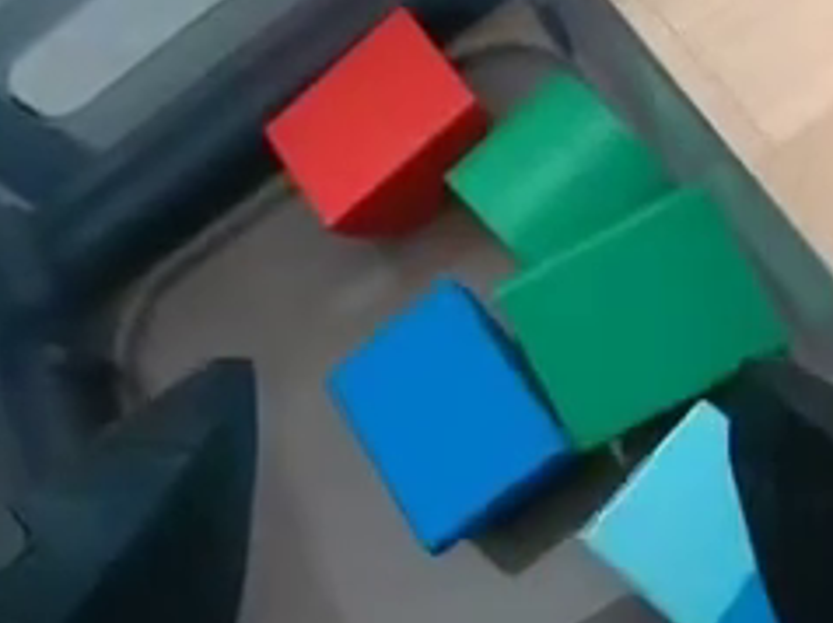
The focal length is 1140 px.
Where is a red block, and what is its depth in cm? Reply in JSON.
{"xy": [379, 117], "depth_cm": 22.4}
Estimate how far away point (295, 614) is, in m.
0.221
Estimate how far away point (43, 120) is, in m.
0.218
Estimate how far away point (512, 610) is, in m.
0.203
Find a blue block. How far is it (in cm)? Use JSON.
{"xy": [453, 411], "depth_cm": 19.2}
